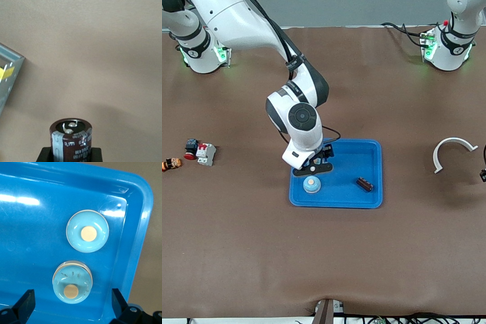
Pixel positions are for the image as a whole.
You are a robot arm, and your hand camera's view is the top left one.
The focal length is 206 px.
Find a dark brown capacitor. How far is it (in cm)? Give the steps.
Pixel: (72, 142)
Edge pixels: (53, 154), (91, 154)
Size in pixels = 91 − 53 = 38 px
Real size ≈ 2.7 cm
Distance = focal length × real size ÷ size in pixels = 206 × 2.7 ÷ 38 = 14.6 cm
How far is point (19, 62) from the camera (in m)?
0.212
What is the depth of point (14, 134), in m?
0.251
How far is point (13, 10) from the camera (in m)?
0.204
